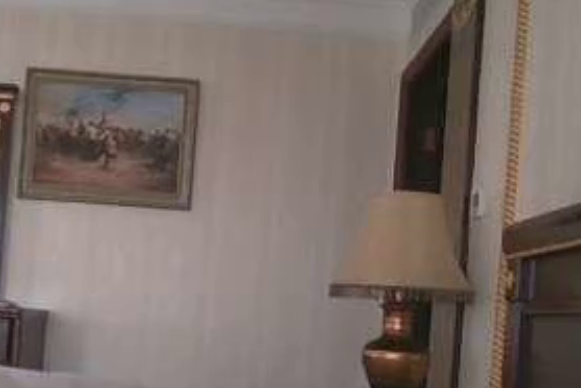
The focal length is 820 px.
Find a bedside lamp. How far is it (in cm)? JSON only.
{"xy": [398, 263], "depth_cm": 237.0}
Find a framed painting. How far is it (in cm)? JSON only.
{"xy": [107, 138], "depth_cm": 375.3}
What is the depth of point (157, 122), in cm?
375.9
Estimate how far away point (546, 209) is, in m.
1.956
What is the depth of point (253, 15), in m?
3.782
